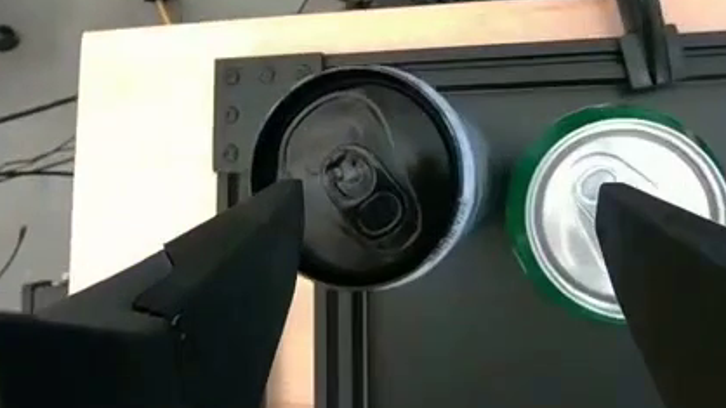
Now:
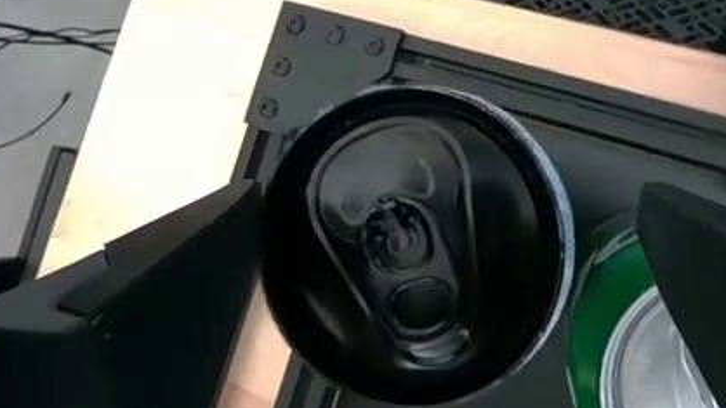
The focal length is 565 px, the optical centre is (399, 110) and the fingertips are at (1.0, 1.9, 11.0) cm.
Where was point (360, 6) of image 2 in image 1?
[280, 44]
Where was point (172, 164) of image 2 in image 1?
[163, 230]
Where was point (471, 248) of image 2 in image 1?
[407, 165]
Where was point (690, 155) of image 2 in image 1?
[575, 77]
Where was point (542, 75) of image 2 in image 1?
[445, 52]
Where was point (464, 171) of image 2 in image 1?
[380, 116]
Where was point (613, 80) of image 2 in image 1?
[501, 38]
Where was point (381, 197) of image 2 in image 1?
[331, 151]
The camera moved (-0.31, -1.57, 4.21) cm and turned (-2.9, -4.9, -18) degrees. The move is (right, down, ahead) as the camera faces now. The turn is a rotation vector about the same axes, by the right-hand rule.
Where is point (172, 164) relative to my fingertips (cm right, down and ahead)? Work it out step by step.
In image 1: (163, 230)
Lens distortion: small
Without the rotation = (163, 230) rotated by (2.9, 4.9, 18) degrees = (199, 129)
Shift in y = 129 - 164 = -35 px
Pixels from centre = 129 - 110 = 19 px
Depth = (focal length * move down - pixels from centre * move ahead) / shift = (565 * (-1.57) - 19 * 4.21) / (-35) = (-887.05 - 79.99) / (-35) = -967.04 / (-35) = 27.6 cm
Right of the camera = (x - centre x) * depth / focal length = (172 - 399) * 27.6 / 565 = -11.1 cm
Down from the camera = (y - centre y) * depth / focal length = (164 - 110) * 27.6 / 565 = 2.6 cm
Offset = (right, down, depth) - fingertips = (-11.1, 2.6, 27.6) - (1.0, 1.9, 11.0) = (-12.1, 0.7, 16.6) cm
Between the fingers? no
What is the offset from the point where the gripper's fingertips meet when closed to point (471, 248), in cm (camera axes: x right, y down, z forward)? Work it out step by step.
In image 1: (407, 165)
Lens distortion: small
Without the rotation = (407, 165) rotated by (2.9, 4.9, 18) degrees = (442, 144)
Shift in y = 144 - 248 = -104 px
Pixels from centre = 144 - 110 = 34 px
Depth = (focal length * move down - pixels from centre * move ahead) / shift = (565 * (-1.57) - 34 * 4.21) / (-104) = (-887.05 - 143.14) / (-104) = -1030.19 / (-104) = 9.9 cm
Right of the camera = (x - centre x) * depth / focal length = (471 - 399) * 9.9 / 565 = 1.3 cm
Down from the camera = (y - centre y) * depth / focal length = (248 - 110) * 9.9 / 565 = 2.4 cm
Offset = (right, down, depth) - fingertips = (1.3, 2.4, 9.9) - (1.0, 1.9, 11.0) = (0.3, 0.5, -1.1) cm
Between the fingers? yes
